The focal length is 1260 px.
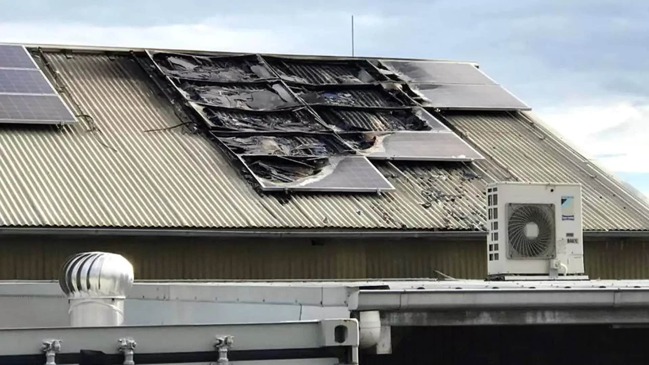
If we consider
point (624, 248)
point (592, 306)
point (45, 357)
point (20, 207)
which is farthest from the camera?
point (624, 248)

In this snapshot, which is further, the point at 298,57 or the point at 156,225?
the point at 298,57

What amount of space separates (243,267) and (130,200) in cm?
234

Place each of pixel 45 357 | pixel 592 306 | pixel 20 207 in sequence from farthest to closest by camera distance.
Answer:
pixel 20 207 → pixel 592 306 → pixel 45 357

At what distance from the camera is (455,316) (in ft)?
42.0

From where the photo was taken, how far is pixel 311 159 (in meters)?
24.8

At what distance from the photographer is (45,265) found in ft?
69.7

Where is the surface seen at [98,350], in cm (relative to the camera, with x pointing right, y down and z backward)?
(-196, 145, -1093)

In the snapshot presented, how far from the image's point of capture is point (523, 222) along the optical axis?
17.8 m

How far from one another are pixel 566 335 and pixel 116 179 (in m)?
10.6

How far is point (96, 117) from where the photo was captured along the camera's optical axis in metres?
25.5

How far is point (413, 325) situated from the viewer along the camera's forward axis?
12.6m

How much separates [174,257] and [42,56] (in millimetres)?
7847

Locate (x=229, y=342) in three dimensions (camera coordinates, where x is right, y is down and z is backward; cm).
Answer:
(-85, 142, -1125)

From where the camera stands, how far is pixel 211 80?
27578mm

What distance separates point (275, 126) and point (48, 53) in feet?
18.9

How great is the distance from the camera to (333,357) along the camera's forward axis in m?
11.6

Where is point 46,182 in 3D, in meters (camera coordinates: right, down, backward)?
(-4.95, 0.00, -22.53)

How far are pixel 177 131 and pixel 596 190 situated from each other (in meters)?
8.89

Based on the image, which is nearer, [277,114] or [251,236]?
[251,236]

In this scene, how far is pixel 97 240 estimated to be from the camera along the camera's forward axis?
854 inches

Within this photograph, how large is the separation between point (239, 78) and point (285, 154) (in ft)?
12.9
